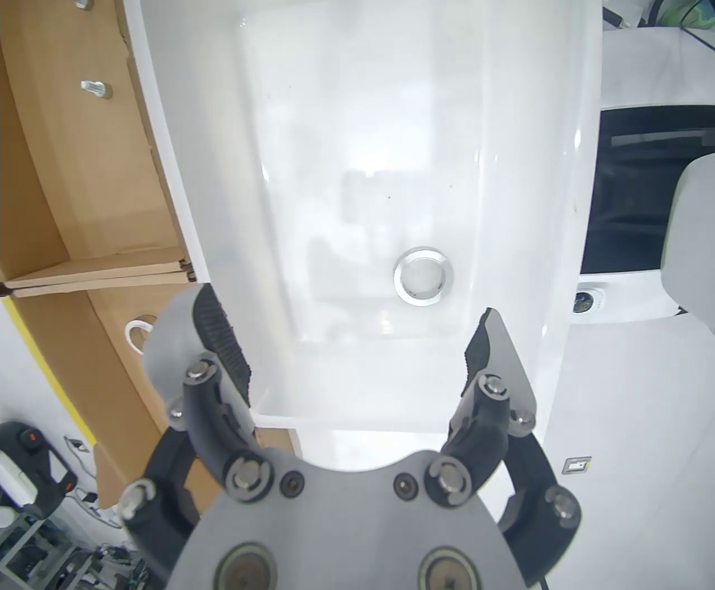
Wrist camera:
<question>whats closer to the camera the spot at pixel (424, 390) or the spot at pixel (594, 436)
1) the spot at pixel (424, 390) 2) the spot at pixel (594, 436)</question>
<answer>1) the spot at pixel (424, 390)</answer>
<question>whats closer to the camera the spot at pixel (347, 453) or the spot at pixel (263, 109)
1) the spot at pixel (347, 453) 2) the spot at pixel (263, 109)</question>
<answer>2) the spot at pixel (263, 109)</answer>
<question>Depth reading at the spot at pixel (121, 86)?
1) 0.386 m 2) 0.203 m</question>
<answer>2) 0.203 m</answer>
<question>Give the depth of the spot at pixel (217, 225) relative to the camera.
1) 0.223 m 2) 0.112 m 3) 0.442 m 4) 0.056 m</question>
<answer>1) 0.223 m</answer>
